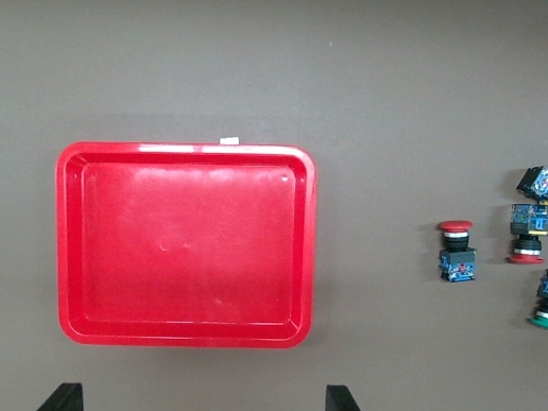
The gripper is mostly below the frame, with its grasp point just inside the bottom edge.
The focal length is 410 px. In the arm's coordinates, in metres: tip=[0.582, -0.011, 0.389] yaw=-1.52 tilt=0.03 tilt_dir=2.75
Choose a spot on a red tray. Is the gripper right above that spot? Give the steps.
Red tray: pixel (187, 239)
Where the gripper would land: (228, 250)
Error right in the picture ~ -0.055 m
Error up in the picture ~ 0.015 m
Picture right, in the arm's axes = (cos(yaw), sin(yaw)) = (cos(-1.52), sin(-1.52)) = (0.051, -0.999)
Picture up, in the arm's axes = (-sin(yaw), cos(yaw)) = (0.999, 0.051)
Move = error right * picture right + error up * picture up = -0.055 * (0.051, -0.999) + 0.015 * (0.999, 0.051) = (0.012, 0.056) m
New position = tip + move = (0.582, -0.011) + (0.012, 0.056) = (0.594, 0.045) m
Length of the move = sqrt(0.012**2 + 0.056**2) = 0.057 m
Lined up (within 0.02 m)? 0.057 >= 0.02, so no
